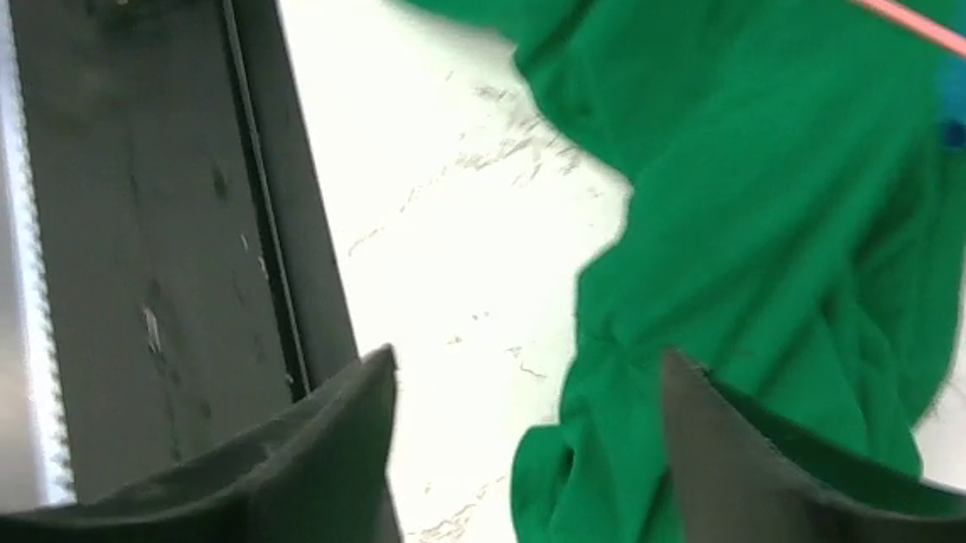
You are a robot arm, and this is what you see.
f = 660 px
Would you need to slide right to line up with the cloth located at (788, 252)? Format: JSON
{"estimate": true}

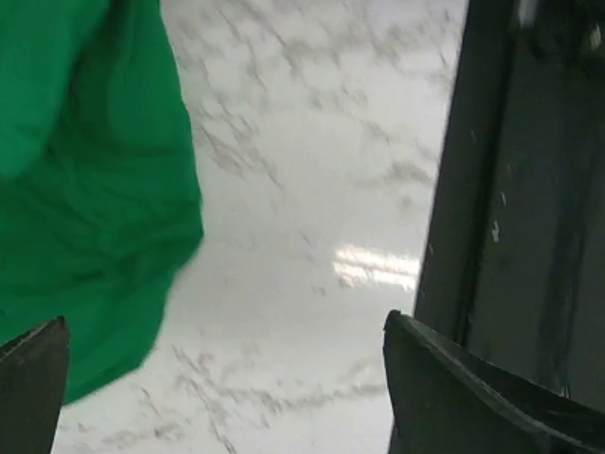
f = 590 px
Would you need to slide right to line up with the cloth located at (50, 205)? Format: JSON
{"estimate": false}

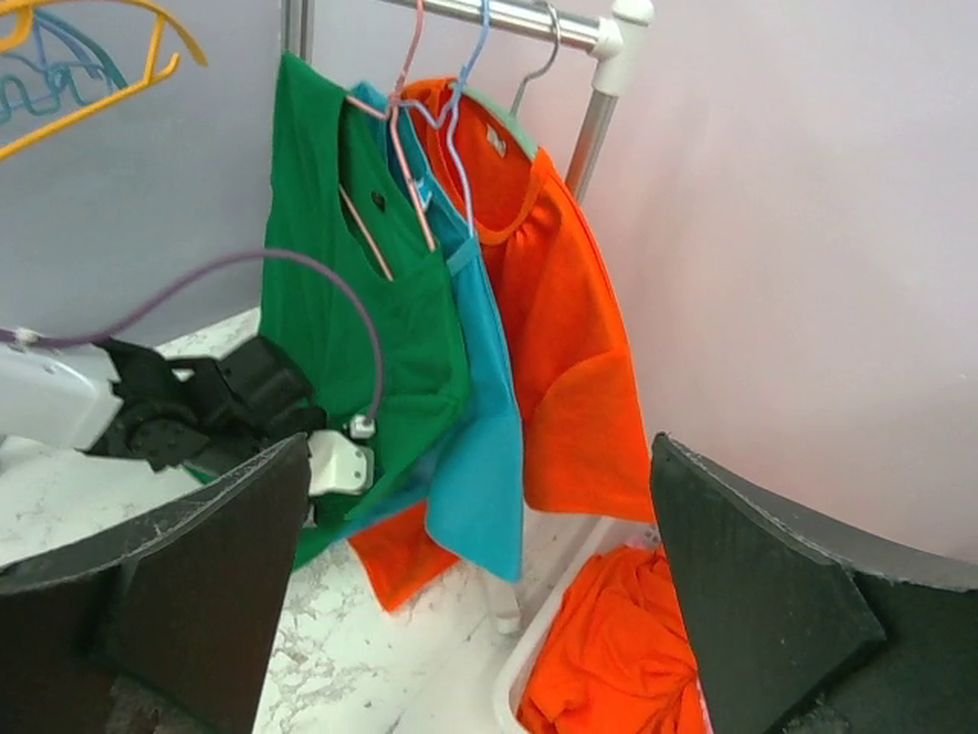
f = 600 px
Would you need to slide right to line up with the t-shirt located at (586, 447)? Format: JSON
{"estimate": true}

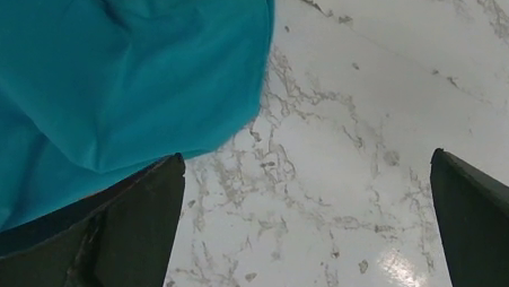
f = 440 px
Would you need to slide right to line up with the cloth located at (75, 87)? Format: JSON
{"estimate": false}

